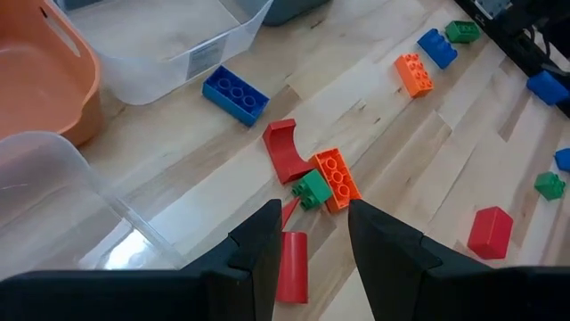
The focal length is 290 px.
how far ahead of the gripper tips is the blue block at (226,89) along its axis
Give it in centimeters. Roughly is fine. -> 22 centimeters
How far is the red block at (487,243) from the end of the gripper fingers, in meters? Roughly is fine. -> 0.34 meters
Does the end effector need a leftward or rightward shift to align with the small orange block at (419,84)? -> right
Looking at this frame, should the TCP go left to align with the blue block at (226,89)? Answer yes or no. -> yes
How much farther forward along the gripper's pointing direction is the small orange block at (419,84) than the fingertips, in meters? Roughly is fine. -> 0.34 meters
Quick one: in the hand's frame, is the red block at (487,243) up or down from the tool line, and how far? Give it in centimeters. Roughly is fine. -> down: 16 centimeters
